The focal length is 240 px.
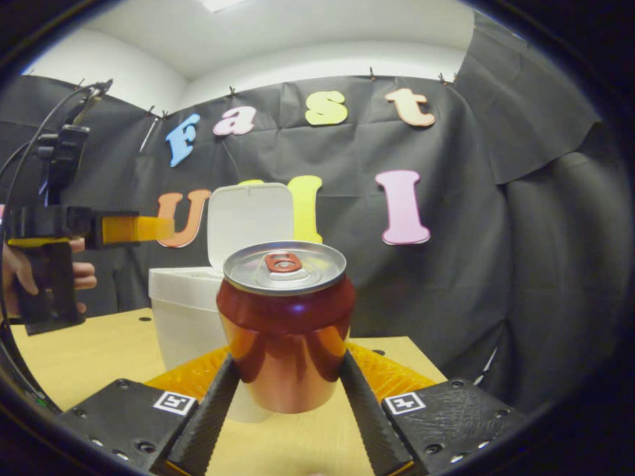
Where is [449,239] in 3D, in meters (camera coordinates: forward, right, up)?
(0.709, 0.467, -0.003)

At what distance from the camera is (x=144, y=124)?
100.9 centimetres

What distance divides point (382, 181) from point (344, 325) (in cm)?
78.3

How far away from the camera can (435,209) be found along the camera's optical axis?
72.8cm

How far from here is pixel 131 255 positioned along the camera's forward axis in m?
0.90

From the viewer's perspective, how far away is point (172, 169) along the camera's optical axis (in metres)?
0.99

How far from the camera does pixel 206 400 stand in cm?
6.3

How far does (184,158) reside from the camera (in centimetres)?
98.9

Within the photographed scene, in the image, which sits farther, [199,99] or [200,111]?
[199,99]

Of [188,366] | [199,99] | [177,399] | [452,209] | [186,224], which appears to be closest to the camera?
[177,399]

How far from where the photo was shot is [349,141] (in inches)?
34.54

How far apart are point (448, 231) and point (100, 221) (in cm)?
86.9

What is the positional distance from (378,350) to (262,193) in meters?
0.61

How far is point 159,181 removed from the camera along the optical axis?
0.98m

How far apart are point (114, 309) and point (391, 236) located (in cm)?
142.6

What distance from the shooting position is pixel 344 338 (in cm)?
10.0

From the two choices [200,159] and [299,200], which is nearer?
[299,200]

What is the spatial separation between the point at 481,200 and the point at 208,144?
4.170ft

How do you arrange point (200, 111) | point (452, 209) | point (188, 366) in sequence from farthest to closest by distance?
point (200, 111), point (452, 209), point (188, 366)

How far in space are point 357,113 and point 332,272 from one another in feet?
3.46

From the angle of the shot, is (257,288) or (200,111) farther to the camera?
(200,111)

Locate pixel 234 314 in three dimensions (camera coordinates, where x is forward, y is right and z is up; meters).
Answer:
(0.082, -0.033, -0.035)

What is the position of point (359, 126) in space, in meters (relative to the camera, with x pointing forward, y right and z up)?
(0.880, 0.195, 0.555)
